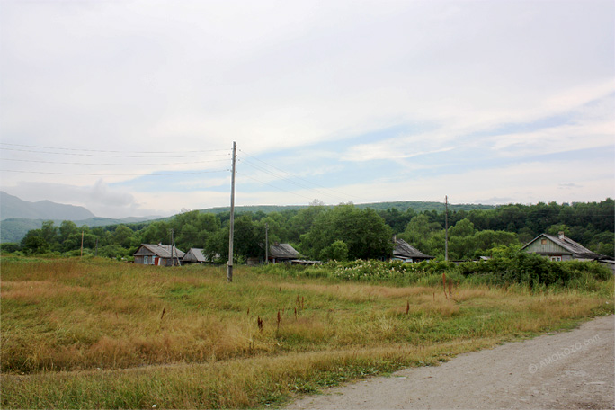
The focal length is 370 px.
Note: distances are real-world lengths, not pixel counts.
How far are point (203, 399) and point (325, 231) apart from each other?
6138cm

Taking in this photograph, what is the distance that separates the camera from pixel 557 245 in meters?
46.2

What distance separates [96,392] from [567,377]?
24.3 feet

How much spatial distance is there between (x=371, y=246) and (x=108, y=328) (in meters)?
53.6

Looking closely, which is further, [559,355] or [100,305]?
[100,305]

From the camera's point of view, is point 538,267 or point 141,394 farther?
point 538,267

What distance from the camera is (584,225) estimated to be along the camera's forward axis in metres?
73.0

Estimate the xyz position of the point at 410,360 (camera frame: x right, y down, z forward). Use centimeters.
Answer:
(196, 296, 695)

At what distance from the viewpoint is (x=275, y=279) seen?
957 inches

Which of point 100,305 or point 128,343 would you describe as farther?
point 100,305

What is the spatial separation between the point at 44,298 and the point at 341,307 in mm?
10251

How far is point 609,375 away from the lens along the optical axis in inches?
240

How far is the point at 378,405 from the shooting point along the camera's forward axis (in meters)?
4.92

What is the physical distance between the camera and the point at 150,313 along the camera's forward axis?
1149 cm

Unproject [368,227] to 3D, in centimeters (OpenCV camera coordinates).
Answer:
(1020, 370, 6144)

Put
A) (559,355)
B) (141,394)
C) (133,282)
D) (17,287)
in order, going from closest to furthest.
(141,394), (559,355), (17,287), (133,282)

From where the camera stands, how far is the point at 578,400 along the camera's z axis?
5023mm

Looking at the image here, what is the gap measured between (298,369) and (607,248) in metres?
76.5

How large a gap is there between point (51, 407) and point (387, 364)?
5240mm

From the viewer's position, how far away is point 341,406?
4875mm

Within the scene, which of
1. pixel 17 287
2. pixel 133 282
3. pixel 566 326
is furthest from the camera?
pixel 133 282

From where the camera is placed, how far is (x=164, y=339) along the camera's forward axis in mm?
8266

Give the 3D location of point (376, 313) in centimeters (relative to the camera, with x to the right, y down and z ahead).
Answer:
(226, 356, 1202)
